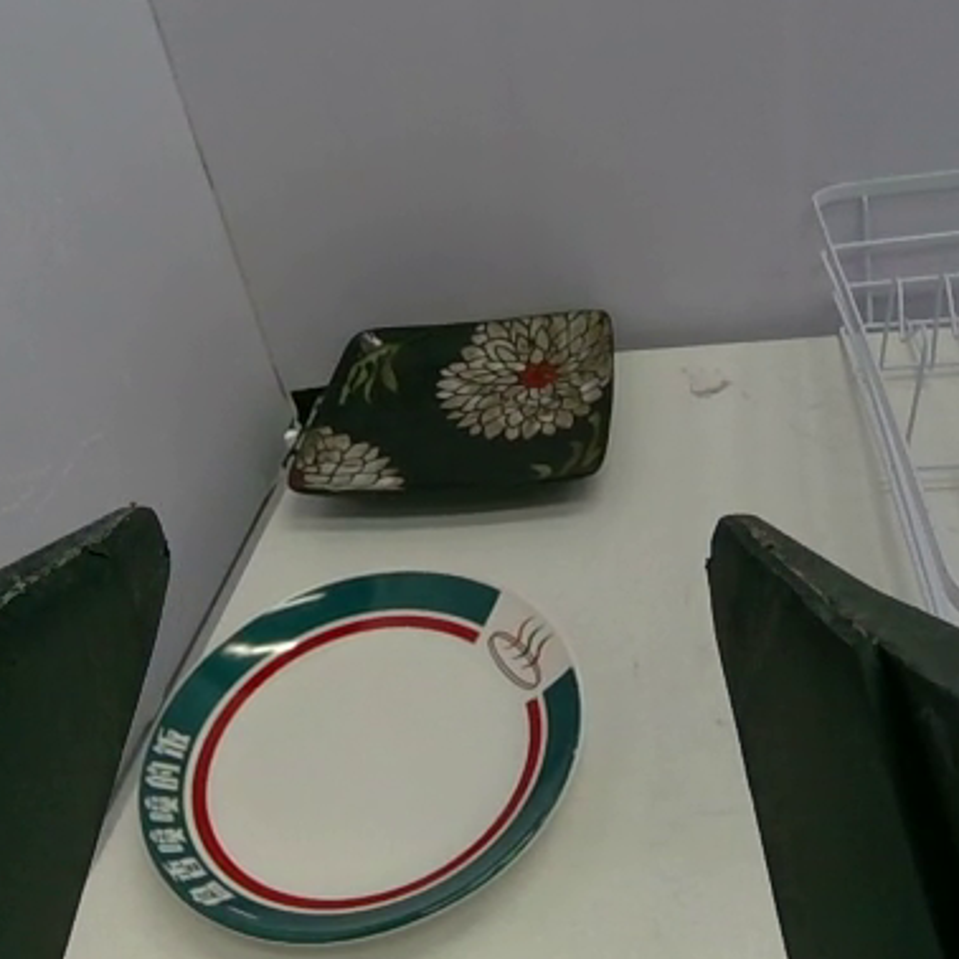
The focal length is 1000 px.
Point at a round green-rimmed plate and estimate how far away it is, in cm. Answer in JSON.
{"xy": [366, 754], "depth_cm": 44.4}
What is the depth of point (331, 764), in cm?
44.2
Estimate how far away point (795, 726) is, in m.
0.11
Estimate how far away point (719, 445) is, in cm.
59.0
